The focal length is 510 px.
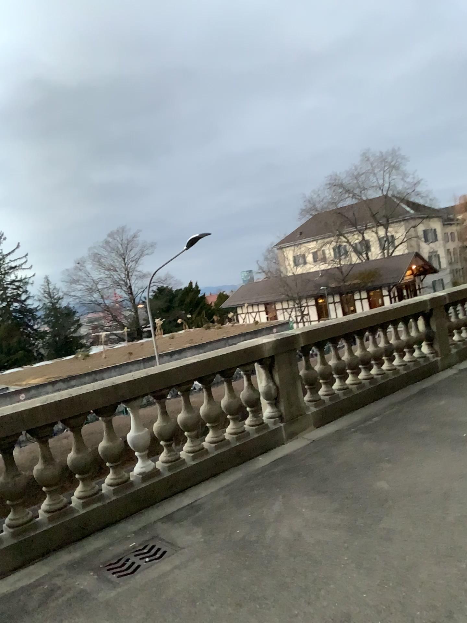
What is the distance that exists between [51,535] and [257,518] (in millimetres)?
1481

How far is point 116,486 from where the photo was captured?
13.5 ft

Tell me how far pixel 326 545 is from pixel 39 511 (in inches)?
81.2

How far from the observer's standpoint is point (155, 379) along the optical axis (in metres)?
4.37

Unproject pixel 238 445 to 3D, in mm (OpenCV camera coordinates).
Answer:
(58, 1349, 4941)

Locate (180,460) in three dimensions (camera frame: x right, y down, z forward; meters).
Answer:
(-0.46, 1.37, 4.54)

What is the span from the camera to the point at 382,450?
4.47 m

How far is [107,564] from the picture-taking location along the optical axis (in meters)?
3.37

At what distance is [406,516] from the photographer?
3.21 metres

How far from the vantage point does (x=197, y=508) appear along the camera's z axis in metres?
4.02

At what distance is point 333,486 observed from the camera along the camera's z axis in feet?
12.8

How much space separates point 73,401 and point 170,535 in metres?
1.21

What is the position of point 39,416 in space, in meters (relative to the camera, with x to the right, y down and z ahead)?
(-1.40, 0.80, 3.72)

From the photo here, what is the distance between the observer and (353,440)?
16.0 ft

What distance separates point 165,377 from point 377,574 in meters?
2.35

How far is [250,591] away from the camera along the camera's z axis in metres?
2.73
